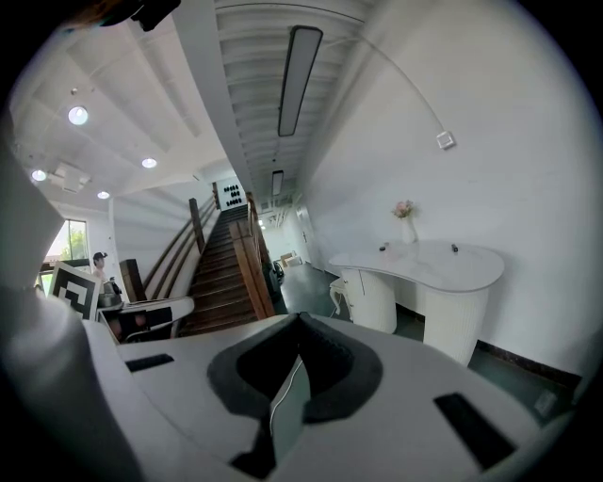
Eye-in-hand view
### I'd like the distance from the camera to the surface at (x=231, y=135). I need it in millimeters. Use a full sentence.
From where the picture was taken, the surface at (x=231, y=135) is about 1275 mm away.

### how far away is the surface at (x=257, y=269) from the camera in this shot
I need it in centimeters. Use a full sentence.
Relative to the camera, the surface at (x=257, y=269) sits at a depth of 115.0 cm.

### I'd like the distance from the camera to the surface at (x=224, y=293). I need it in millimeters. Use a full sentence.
Relative to the camera, the surface at (x=224, y=293) sits at a depth of 1834 mm.

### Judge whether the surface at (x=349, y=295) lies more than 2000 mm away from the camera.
nope

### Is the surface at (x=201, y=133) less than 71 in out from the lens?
nope

